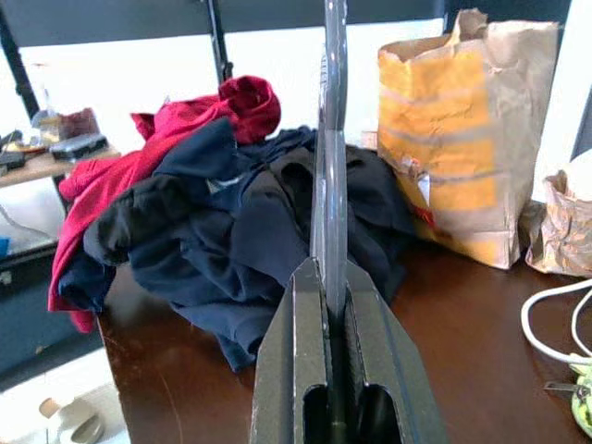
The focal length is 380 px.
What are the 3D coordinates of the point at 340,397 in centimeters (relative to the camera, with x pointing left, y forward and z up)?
(-0.8, 7.2, -3.6)

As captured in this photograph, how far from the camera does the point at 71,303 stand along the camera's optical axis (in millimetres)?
396

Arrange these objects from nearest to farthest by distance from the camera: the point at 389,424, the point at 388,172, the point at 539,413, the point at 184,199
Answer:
the point at 389,424
the point at 539,413
the point at 184,199
the point at 388,172

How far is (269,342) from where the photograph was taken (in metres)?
0.075

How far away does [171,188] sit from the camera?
0.379 metres

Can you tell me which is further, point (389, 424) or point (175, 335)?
point (175, 335)

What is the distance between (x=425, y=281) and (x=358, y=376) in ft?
1.398

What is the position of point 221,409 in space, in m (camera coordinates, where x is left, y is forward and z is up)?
(0.065, 0.312, -0.165)

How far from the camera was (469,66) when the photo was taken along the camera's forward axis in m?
0.385

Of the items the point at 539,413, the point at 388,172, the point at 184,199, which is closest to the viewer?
the point at 539,413

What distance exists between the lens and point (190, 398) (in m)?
0.324

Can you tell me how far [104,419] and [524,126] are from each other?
4.035ft

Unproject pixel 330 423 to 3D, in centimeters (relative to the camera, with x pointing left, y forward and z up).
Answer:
(-0.6, 6.9, -3.9)

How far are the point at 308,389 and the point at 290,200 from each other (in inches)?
13.04

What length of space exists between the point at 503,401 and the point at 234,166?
1.132 feet

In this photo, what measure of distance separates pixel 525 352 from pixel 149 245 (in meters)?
0.380

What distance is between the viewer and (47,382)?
3.666 feet

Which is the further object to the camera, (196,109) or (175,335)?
(196,109)

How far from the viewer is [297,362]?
0.068 m

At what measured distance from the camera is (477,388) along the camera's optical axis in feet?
1.065

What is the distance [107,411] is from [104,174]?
96.6 centimetres

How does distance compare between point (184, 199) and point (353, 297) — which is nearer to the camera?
point (353, 297)

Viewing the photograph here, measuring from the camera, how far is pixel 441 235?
46.7 centimetres
